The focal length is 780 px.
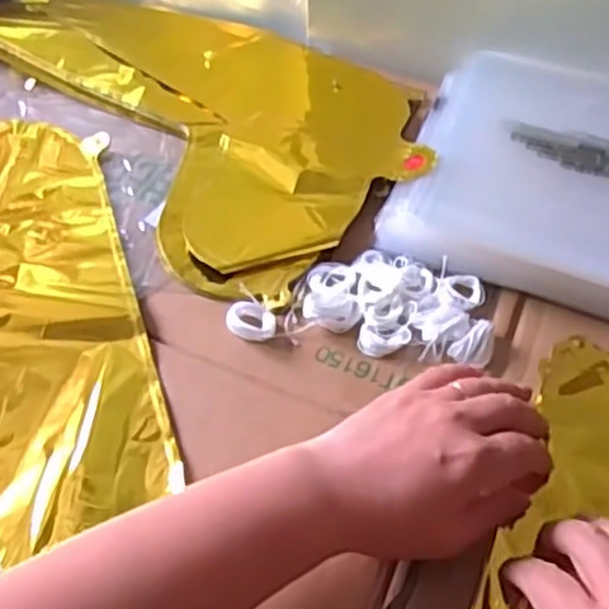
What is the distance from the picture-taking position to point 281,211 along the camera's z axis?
0.55m

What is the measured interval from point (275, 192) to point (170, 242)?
8.4cm

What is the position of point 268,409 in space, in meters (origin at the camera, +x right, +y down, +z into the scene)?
(-0.021, 0.061, 0.464)

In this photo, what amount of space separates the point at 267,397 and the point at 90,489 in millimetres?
110

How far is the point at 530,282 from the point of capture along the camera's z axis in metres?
0.50

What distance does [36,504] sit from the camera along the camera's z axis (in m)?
0.43

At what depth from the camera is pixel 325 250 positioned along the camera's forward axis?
0.52 metres

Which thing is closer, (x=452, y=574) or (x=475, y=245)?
(x=452, y=574)

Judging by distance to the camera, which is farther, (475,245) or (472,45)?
(472,45)

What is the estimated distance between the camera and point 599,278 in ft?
1.62

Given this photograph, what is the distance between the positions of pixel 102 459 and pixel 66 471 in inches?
0.77

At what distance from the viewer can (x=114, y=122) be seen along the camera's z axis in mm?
619

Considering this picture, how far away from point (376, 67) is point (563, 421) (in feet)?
1.16

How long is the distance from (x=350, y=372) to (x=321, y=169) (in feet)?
0.56

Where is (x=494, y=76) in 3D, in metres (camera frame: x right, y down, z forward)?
(0.151, -0.182, 0.614)

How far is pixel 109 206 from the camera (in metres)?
0.56

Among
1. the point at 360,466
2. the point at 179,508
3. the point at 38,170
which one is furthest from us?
the point at 38,170

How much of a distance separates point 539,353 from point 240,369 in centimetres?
18.5

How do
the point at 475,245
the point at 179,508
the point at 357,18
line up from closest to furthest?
the point at 179,508, the point at 475,245, the point at 357,18

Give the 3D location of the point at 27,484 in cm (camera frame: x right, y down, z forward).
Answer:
(-14.9, 9.6, 42.8)

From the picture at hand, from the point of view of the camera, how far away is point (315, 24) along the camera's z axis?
67.5 centimetres

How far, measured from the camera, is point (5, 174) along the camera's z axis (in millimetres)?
577
